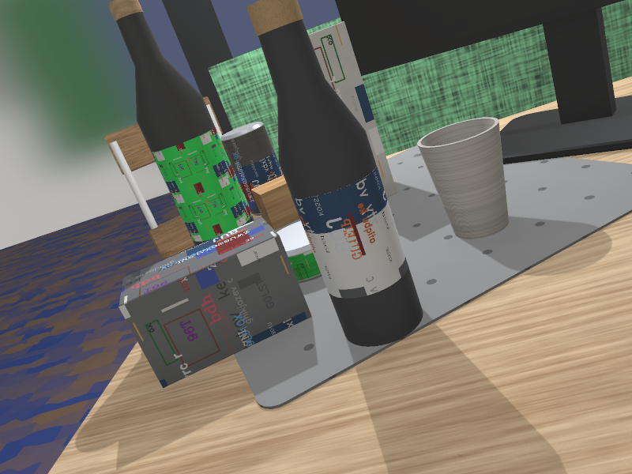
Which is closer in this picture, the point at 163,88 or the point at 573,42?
the point at 163,88

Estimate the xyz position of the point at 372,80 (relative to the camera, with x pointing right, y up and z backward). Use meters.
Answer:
(0.110, 0.305, -1.033)

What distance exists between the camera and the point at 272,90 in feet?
3.453

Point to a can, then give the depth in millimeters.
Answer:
(251, 159), 726 millimeters

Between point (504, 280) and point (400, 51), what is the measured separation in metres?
0.421

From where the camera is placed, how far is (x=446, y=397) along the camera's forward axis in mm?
298

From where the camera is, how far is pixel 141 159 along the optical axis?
2021 millimetres

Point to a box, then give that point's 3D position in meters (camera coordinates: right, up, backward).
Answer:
(212, 301), at (-0.079, -0.049, -0.406)

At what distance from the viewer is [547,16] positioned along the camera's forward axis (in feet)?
1.910

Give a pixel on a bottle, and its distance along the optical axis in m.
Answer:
(336, 186), 0.323 m

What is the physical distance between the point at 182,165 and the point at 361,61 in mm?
322

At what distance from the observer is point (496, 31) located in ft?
2.033

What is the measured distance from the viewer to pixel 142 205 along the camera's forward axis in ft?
6.712

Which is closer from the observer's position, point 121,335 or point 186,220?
point 186,220

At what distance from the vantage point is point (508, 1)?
597mm

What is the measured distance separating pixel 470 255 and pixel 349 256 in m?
0.144

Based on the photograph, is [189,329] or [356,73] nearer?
[189,329]

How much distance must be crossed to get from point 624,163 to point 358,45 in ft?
1.264

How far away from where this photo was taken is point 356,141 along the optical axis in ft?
1.059

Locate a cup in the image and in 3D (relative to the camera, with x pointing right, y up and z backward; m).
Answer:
[468,175], at (0.125, 0.050, -0.431)

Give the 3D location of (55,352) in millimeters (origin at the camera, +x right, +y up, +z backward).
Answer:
(-1239, -551, -2513)
